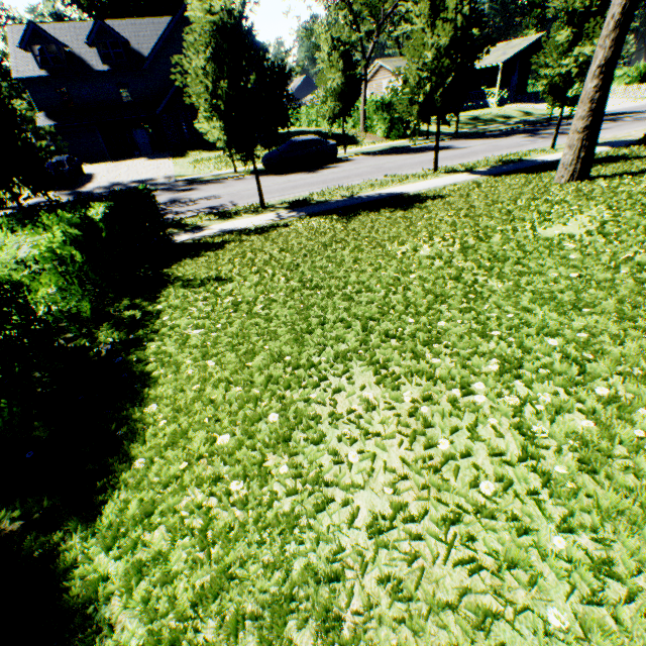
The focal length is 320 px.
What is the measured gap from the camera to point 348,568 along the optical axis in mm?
1695

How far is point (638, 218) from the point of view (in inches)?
227

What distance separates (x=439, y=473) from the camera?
2039 millimetres

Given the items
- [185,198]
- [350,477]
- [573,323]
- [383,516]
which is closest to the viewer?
[383,516]

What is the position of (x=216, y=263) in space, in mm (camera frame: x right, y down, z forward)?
(-2408, -1335, 7305)

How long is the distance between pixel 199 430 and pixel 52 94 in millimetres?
40992

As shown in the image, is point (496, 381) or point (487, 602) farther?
point (496, 381)

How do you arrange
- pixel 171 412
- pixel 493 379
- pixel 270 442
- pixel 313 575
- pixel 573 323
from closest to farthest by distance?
pixel 313 575
pixel 270 442
pixel 493 379
pixel 171 412
pixel 573 323

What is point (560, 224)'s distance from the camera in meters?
6.28

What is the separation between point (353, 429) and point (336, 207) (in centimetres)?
1045

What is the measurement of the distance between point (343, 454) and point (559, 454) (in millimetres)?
1360

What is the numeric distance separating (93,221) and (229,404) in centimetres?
577

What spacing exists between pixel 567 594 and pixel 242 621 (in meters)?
1.50

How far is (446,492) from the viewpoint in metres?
1.97

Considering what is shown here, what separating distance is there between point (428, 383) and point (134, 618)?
235cm

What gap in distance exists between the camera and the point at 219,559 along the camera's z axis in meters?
1.80

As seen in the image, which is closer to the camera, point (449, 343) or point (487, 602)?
point (487, 602)

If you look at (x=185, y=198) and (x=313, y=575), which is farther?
(x=185, y=198)

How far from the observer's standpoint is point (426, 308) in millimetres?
3859

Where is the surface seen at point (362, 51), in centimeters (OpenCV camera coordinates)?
(341, -2319, 2764)

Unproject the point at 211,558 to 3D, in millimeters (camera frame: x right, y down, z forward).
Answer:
(-621, 1313, 1799)

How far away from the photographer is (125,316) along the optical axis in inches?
205

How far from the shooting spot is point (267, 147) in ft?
38.5
